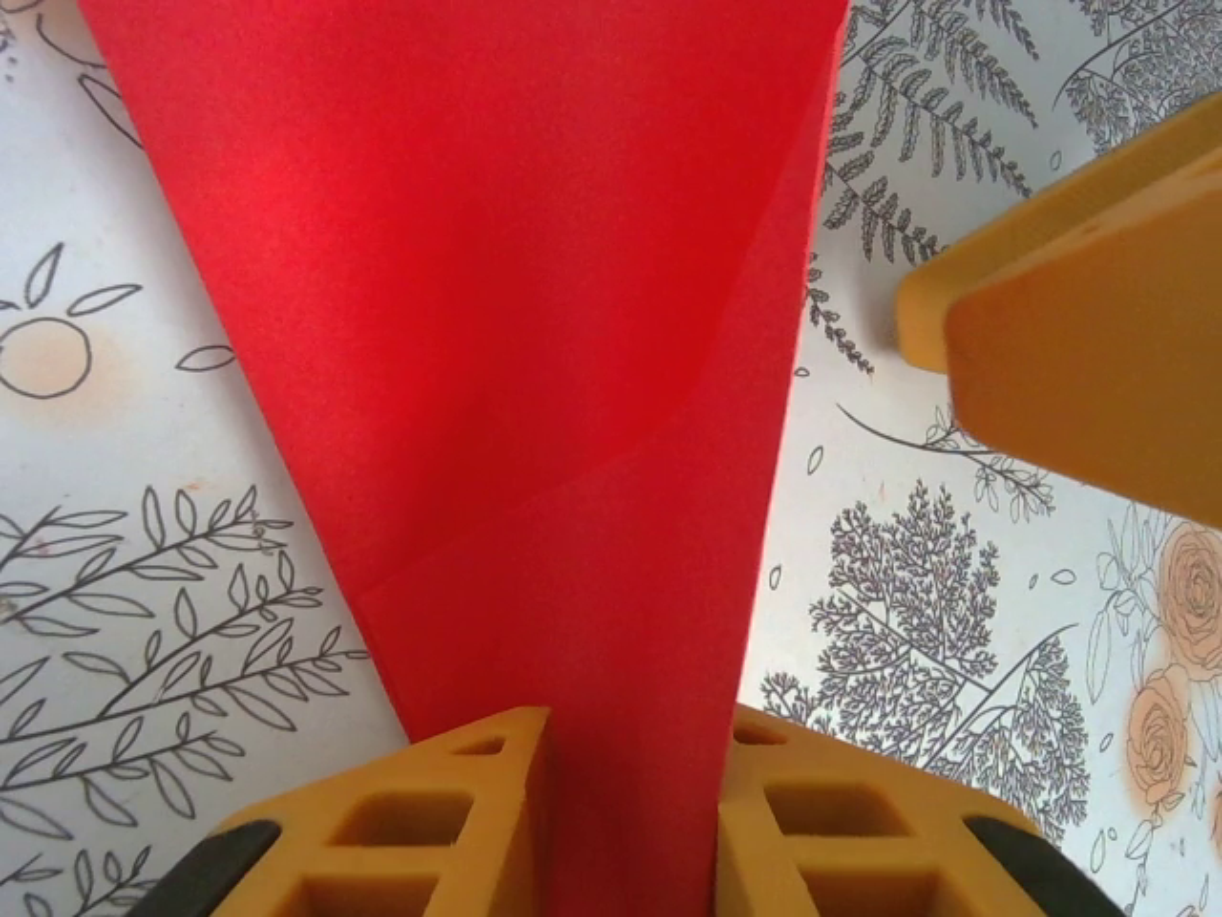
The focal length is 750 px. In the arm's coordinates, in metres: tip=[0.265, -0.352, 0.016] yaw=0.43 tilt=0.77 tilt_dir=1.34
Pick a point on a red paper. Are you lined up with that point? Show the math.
Red paper: at (493, 234)
Spot straight below the gripper: (618, 738)
Gap right in the picture: about -0.015 m
Gap up in the picture: about 0.066 m
Picture right, in the arm's axes = (cos(yaw), sin(yaw)) = (cos(0.43), sin(0.43)) = (0.909, 0.417)
Picture up, in the arm's axes = (-sin(yaw), cos(yaw)) = (-0.417, 0.909)
Move = gap right * picture right + gap up * picture up = -0.015 * (0.909, 0.417) + 0.066 * (-0.417, 0.909) = (-0.041, 0.054) m
Goal = tip + move = (0.265, -0.352) + (-0.041, 0.054) = (0.224, -0.298) m
Length of the move = sqrt((-0.041)^2 + 0.054^2) = 0.068 m
Lined up (within 0.02 m)? 0.068 >= 0.02, so no
